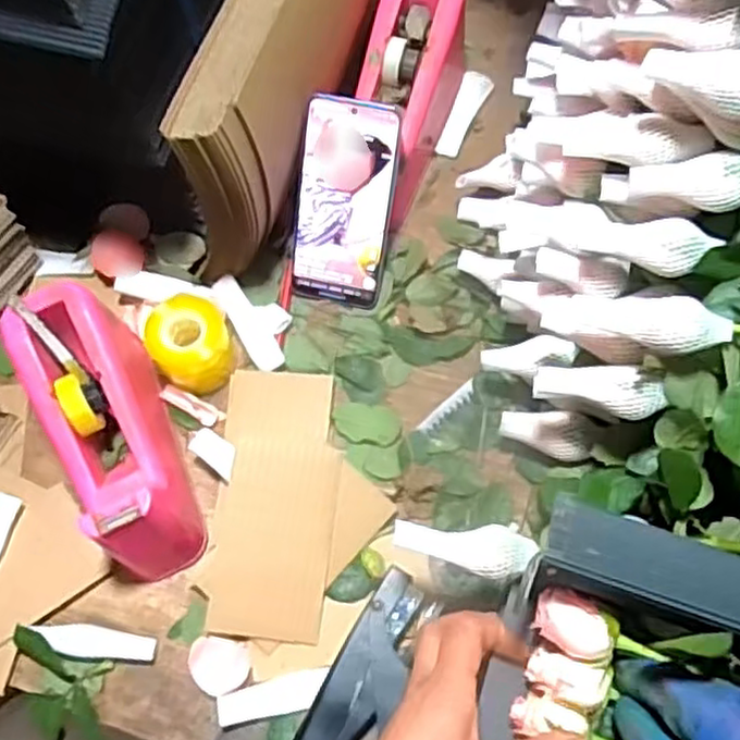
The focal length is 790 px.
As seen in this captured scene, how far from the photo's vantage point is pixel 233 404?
0.62 meters

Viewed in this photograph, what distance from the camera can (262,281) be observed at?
0.65 m

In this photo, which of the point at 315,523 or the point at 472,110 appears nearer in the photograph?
the point at 315,523

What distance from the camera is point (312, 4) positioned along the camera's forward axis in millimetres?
558

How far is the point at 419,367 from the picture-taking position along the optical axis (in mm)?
635

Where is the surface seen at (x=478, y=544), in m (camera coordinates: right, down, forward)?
(0.065, 0.105, 0.473)

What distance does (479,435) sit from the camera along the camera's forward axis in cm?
60.7

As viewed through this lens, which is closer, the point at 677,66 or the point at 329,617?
the point at 677,66

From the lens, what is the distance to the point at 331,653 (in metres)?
0.55

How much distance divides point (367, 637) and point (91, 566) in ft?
0.69

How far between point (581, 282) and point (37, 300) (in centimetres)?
37.4

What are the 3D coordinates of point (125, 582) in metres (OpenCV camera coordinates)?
(-0.179, 0.156, 0.577)

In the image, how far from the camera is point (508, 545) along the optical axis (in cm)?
47.5

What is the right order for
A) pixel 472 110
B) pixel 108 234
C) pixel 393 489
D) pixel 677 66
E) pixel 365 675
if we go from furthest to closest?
pixel 472 110
pixel 108 234
pixel 393 489
pixel 365 675
pixel 677 66

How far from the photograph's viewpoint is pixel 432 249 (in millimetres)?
674

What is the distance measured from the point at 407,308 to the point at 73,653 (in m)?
0.36

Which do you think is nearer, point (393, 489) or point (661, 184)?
point (661, 184)

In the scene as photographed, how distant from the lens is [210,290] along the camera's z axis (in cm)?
64.3

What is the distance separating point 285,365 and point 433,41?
29.7 centimetres

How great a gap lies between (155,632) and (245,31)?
0.42 m

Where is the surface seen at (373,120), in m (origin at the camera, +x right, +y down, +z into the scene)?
(0.003, -0.187, 0.588)

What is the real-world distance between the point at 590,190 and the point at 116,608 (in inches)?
17.35

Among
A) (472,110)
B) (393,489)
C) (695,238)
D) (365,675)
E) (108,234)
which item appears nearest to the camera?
(695,238)
